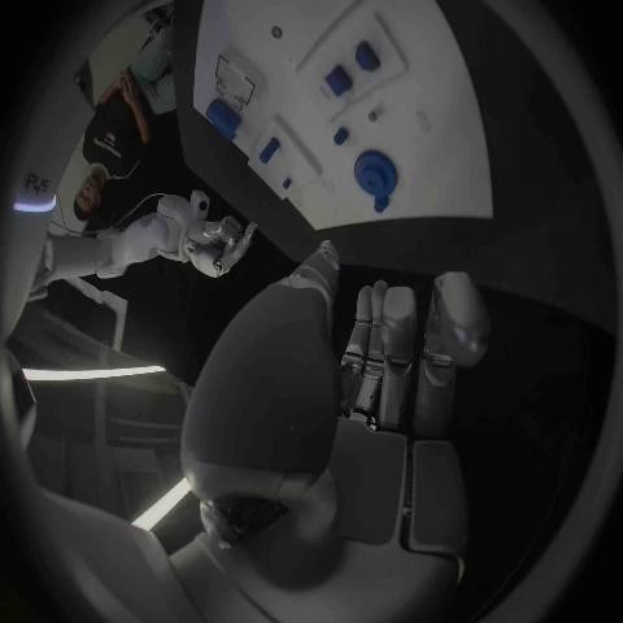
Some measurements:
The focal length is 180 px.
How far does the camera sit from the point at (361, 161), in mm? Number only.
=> 199
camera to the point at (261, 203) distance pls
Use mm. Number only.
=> 480
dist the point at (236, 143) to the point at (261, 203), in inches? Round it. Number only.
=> 8
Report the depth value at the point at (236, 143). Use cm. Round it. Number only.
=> 28
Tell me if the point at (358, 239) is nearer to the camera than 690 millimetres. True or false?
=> true
